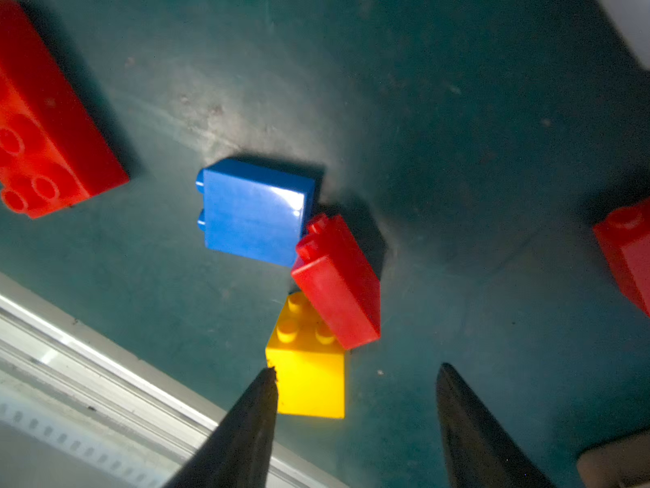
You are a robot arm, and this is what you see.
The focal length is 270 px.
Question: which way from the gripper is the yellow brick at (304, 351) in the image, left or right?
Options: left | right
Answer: left

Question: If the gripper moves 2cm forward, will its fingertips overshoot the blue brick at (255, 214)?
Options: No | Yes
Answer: No

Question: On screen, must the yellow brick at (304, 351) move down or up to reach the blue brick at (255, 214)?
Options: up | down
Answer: up

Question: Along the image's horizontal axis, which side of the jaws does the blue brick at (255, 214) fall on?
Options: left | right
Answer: left

